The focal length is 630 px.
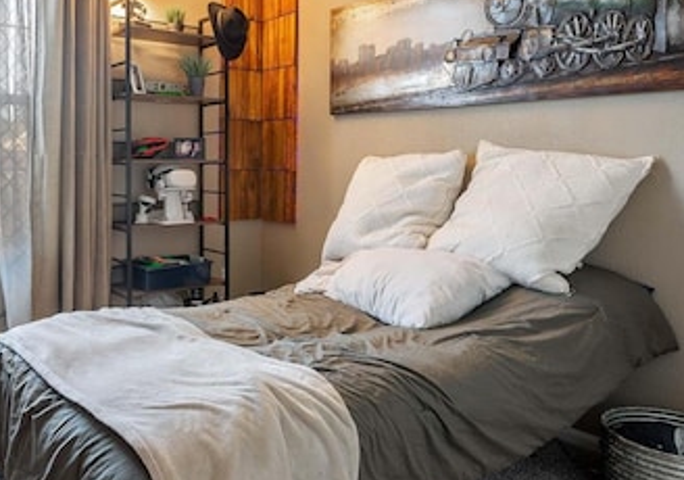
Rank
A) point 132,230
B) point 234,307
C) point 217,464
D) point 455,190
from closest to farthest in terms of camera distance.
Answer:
1. point 217,464
2. point 234,307
3. point 455,190
4. point 132,230

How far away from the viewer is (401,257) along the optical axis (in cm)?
238

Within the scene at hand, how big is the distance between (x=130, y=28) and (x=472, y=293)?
2.09 meters

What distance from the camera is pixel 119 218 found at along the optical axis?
327 cm

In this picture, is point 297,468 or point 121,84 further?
point 121,84

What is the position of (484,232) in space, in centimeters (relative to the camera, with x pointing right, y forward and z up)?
(49, 239, 3)

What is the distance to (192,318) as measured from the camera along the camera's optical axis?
212 centimetres

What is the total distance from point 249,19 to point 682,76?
89.4 inches

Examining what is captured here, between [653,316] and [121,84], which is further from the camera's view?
[121,84]

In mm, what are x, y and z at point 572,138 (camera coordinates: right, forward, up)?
(862, 2616, 400)

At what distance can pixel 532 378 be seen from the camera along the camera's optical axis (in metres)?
1.97

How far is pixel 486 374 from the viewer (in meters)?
1.85

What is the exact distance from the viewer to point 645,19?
7.79 feet

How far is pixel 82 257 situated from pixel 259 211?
126cm

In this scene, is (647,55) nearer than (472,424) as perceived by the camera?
No

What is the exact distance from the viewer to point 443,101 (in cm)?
295

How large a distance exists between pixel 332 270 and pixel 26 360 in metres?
1.37

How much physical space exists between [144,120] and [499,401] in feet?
8.03

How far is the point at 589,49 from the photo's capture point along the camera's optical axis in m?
2.51

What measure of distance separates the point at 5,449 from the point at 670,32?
2.50m

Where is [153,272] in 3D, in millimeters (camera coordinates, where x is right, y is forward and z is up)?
(-989, 3141, -168)

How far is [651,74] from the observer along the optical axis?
2.37m

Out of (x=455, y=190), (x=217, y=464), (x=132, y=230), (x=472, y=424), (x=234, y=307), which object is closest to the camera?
(x=217, y=464)
